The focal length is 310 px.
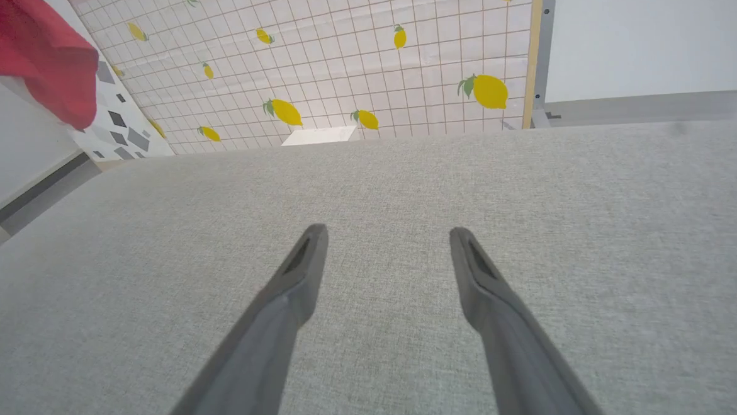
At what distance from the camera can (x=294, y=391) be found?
162 millimetres

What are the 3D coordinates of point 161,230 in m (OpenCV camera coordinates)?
(-0.203, 0.022, 0.310)

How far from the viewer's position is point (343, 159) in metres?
0.344

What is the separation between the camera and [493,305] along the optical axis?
0.076 meters

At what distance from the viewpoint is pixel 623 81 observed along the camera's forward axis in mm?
807

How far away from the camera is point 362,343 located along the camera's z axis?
0.565 ft

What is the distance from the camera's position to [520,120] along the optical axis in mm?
773

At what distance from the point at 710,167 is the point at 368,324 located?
27.4 cm

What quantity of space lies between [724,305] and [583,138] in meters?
0.185

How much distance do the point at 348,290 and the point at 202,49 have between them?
3.196 feet

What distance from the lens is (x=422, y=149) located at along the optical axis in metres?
0.330

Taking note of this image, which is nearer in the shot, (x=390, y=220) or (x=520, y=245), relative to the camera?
(x=520, y=245)

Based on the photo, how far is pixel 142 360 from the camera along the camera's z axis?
0.652ft

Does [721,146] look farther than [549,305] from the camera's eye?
Yes

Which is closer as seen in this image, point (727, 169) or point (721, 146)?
point (727, 169)

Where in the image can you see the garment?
(37, 50)

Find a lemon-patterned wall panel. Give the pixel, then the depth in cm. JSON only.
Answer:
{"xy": [352, 56], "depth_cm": 79.3}

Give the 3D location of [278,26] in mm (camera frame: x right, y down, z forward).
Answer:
(-228, -461, 792)

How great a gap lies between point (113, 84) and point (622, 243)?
1.430 meters
